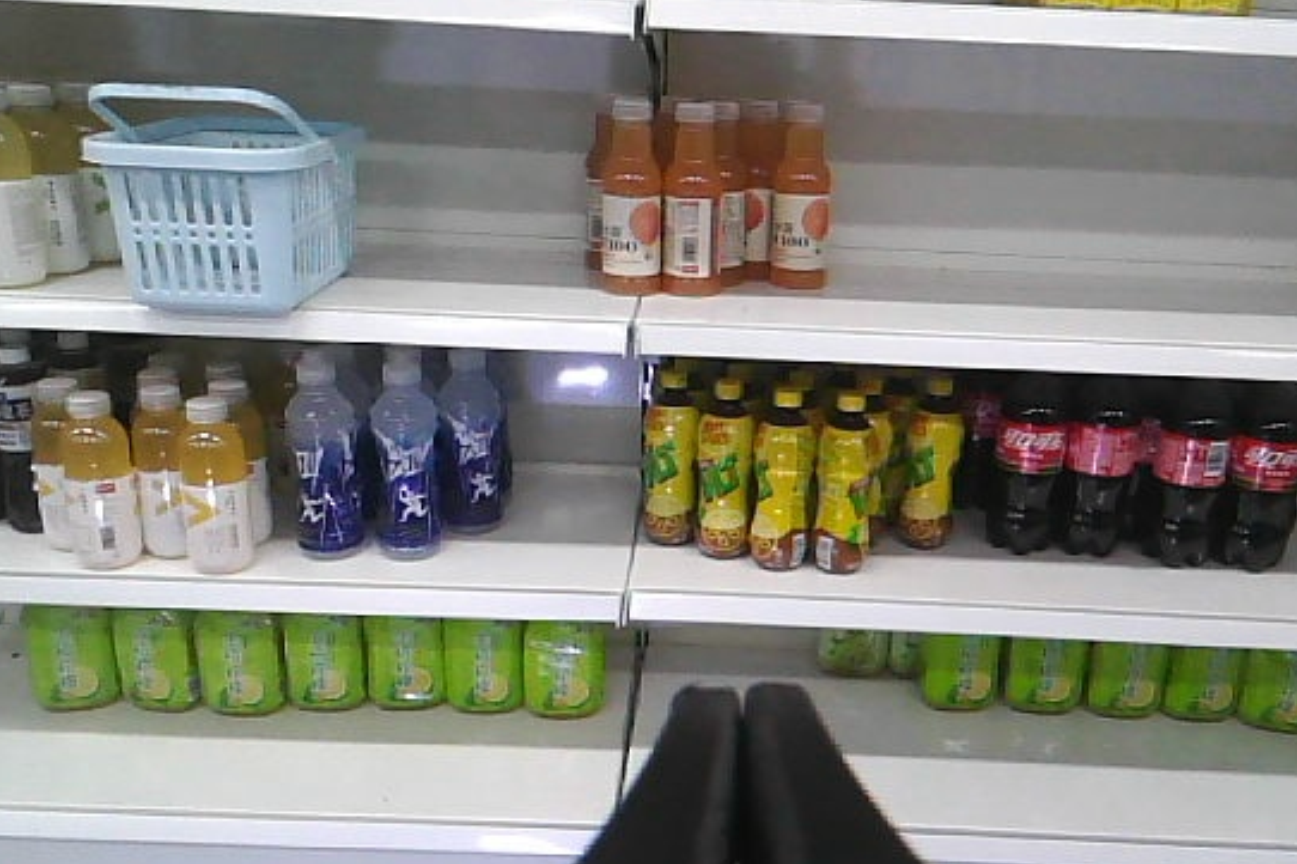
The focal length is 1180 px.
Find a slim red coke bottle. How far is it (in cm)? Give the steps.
Position in the image: (1034, 417)
Endpoints: (995, 459), (1062, 467)
Span in the image = sqrt((1062 - 995)^2 + (467 - 459)^2) = 67 px
Real span ≈ 7.6 cm
Distance from the camera = focal length * real span / span in the image = 1180 * 7.6 / 67 = 133.9 cm
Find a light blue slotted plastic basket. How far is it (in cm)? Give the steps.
Position in the image: (230, 204)
Endpoints: (108, 195), (352, 207)
Span in the image = sqrt((352 - 108)^2 + (207 - 195)^2) = 244 px
Real span ≈ 24.3 cm
Distance from the camera = focal length * real span / span in the image = 1180 * 24.3 / 244 = 117.5 cm
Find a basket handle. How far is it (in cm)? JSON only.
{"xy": [247, 96], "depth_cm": 104.6}
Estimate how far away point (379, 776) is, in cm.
137.6
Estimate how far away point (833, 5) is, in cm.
104.5
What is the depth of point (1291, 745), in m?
1.51
